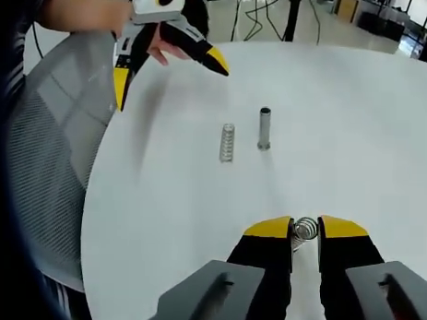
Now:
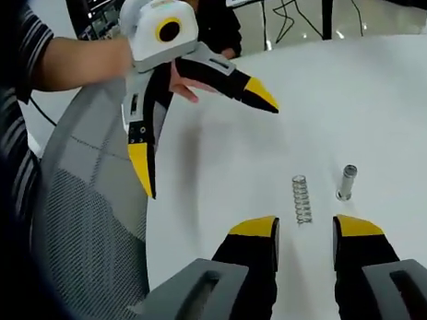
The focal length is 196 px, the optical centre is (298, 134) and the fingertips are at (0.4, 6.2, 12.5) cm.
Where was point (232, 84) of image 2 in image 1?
[198, 50]
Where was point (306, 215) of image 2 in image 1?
[227, 156]
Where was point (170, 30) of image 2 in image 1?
out of view
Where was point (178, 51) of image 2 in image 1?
[166, 16]
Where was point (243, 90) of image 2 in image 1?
[206, 54]
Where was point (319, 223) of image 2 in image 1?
[238, 164]
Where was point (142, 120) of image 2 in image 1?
[129, 55]
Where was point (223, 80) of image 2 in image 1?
[192, 47]
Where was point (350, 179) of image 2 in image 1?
[264, 118]
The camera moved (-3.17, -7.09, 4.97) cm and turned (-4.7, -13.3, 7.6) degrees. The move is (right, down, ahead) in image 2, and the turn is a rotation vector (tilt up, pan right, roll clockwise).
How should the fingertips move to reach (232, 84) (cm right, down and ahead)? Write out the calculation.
In image 1: (198, 50)
Lens distortion: too large to triangulate
Depth by eye ≈ 20.3 cm
Right of the camera ≈ -7.2 cm
Down from the camera ≈ -5.5 cm
From the fingertips = (right, down, depth) − fingertips = (-7.2, -5.5, 20.3) − (0.4, 6.2, 12.5) = (-7.6, -11.7, 7.8) cm
Between the fingers? no
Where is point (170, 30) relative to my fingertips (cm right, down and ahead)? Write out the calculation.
In image 1: out of view, so can't triangulate
Depth by eye ≈ 13.5 cm
Right of the camera ≈ -12.0 cm
Down from the camera ≈ -9.6 cm
From the fingertips = (right, down, depth) − fingertips = (-12.0, -9.6, 13.5) − (0.4, 6.2, 12.5) = (-12.4, -15.8, 1.0) cm
Between the fingers? no
